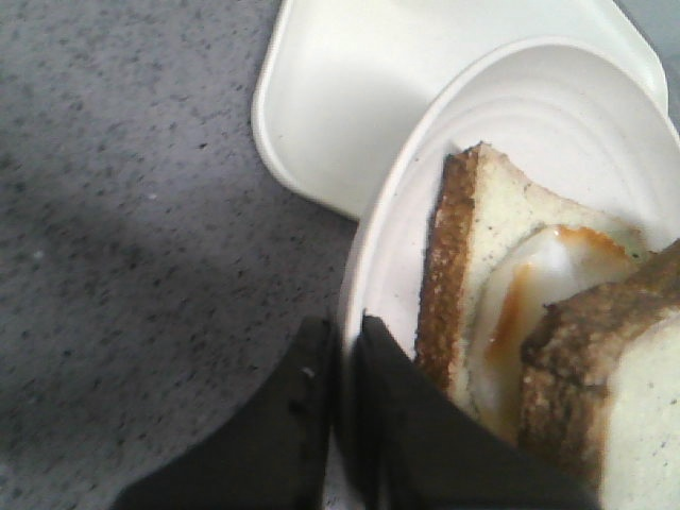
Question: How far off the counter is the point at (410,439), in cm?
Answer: 14.2 centimeters

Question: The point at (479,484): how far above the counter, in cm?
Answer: 15.3 centimeters

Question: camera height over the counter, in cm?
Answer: 19.5 centimeters

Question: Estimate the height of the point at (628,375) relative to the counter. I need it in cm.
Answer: 12.9 centimeters

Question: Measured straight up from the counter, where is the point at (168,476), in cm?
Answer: 13.0 centimeters

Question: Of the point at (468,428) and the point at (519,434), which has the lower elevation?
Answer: the point at (519,434)

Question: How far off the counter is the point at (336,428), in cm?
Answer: 10.1 centimeters

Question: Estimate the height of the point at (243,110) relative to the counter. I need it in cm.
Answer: 0.0 centimeters

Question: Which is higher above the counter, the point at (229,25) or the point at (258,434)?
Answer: the point at (258,434)

